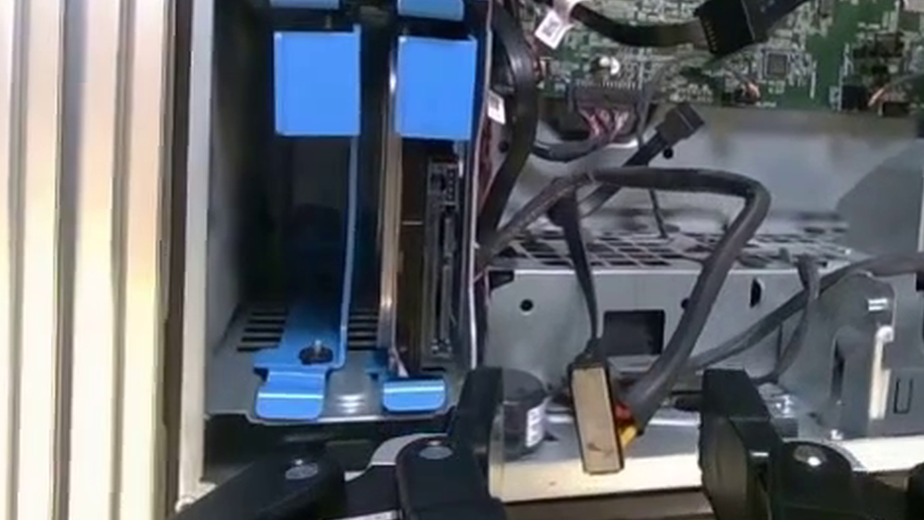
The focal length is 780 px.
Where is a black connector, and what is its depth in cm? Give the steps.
Location: (731, 18)
Endpoints: (703, 33), (761, 7)
Apparent span = sqrt((761 - 703)^2 + (33 - 7)^2) = 64 px
Physical span: about 1.4 cm
Distance from the camera = focal length * physical span / apparent span = 780 * 1.4 / 64 = 17.1 cm
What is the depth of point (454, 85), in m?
0.204
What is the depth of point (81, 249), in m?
0.329
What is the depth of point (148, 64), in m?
0.331
